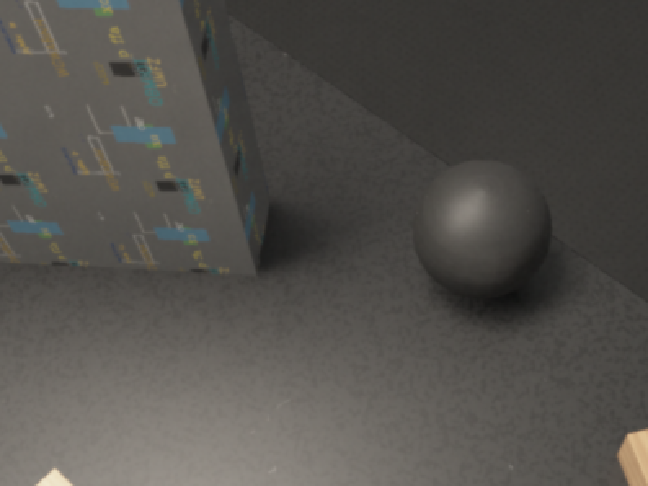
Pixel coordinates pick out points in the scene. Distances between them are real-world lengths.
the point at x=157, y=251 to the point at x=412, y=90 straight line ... 135.9 cm
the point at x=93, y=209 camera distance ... 45.9 cm
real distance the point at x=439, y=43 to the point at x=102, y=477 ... 153.0 cm
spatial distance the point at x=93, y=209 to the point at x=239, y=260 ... 7.6 cm
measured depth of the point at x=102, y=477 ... 44.0 cm
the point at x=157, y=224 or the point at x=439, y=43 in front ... the point at x=157, y=224
